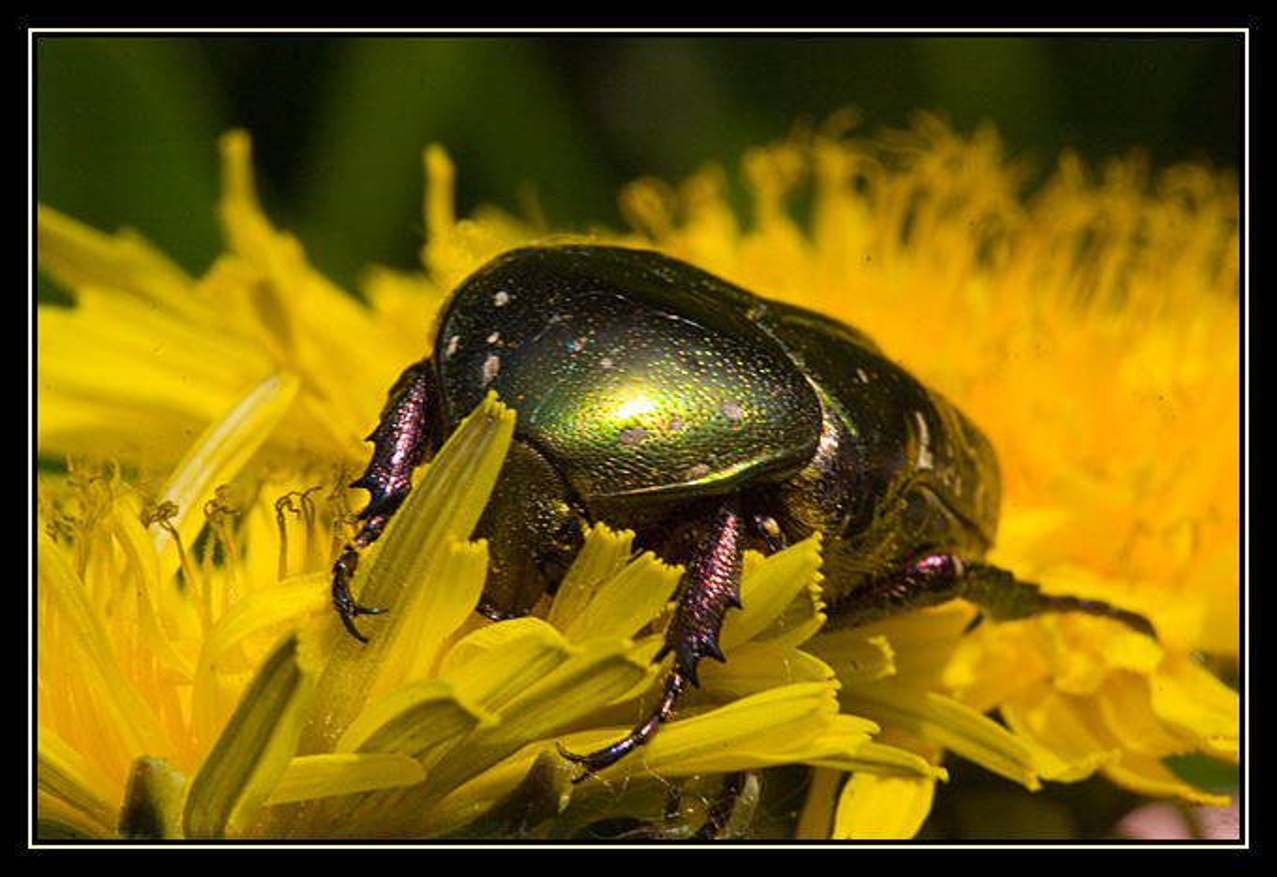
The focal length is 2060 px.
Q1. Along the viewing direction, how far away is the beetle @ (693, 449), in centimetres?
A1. 5.1 cm

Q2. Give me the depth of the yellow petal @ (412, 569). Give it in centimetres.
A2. 5.0 cm

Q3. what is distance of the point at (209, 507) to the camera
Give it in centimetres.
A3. 5.4 cm

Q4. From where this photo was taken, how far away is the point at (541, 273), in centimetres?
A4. 5.4 cm

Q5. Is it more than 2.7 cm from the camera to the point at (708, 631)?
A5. yes

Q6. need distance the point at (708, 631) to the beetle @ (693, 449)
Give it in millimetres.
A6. 5 mm

